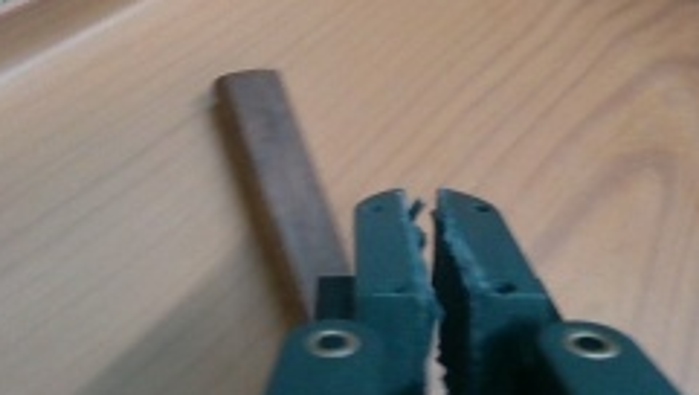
Query: Please verify whether the lens is less than 24 cm from the handle at x=268, y=161.
Result: Yes
Query: Where along the depth axis is point x=120, y=13, counting from the camera, in cm?
Result: About 15.6 cm
Query: Distance of point x=146, y=82 from the lens, in cm?
Result: About 14.8 cm
Query: Relative to the camera, is point x=561, y=175 farther off than point x=71, y=94?
Result: Yes
